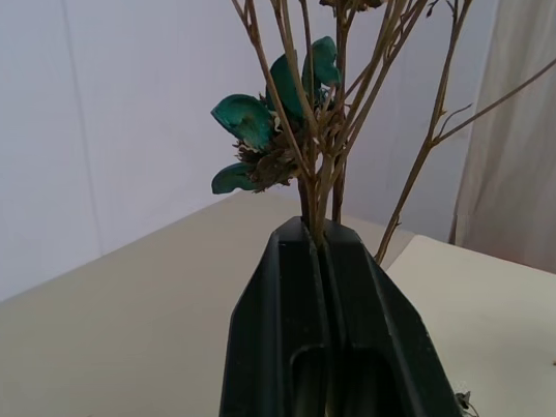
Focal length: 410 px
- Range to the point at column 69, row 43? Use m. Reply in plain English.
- Measured from the camera, the point at column 69, row 43 is 0.536 m away.
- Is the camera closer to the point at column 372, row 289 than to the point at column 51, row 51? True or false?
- true
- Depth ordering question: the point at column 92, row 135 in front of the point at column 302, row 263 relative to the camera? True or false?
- false
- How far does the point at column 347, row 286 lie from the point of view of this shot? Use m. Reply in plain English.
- From the lens, the point at column 347, row 286 is about 0.070 m away.
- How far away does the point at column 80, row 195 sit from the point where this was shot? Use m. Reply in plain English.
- Looking through the camera, the point at column 80, row 195 is about 0.605 m away.
